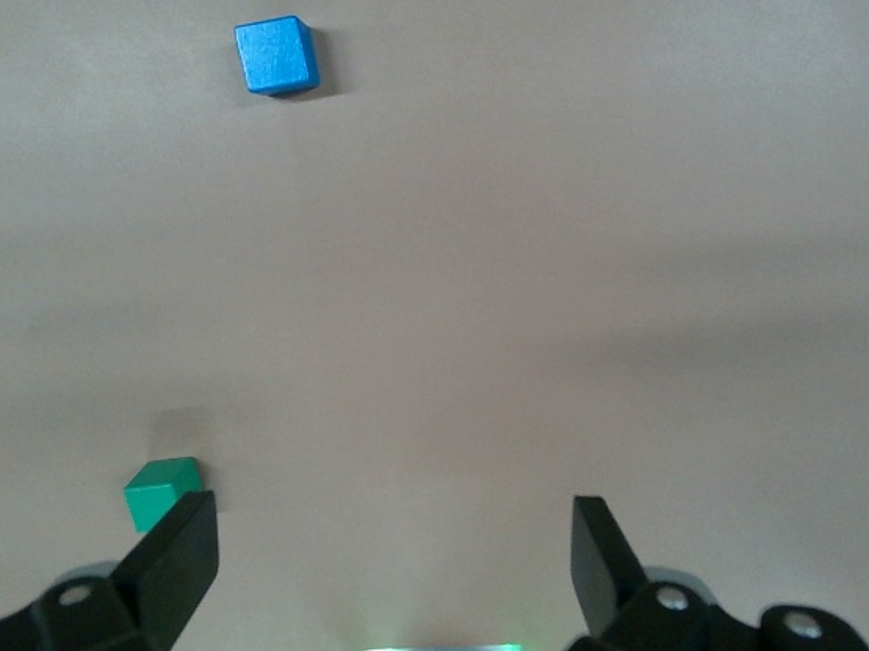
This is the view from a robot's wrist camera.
Query: left or right of the gripper, the blue block seen at (274, 46)?
(1) right
(2) left
Result: 2
Query: Vertical offset of the blue block seen at (274, 46) w.r.t. gripper axis, tool frame.
(1) down 21.0 centimeters
(2) up 21.0 centimeters
Result: 2
Query: Project the fingertip-to-blue block seen at (274, 46) vector onto the approach axis: how long is it?
(1) 32.3 centimeters
(2) 17.6 centimeters
(3) 59.3 centimeters
(4) 9.6 centimeters
Result: 1
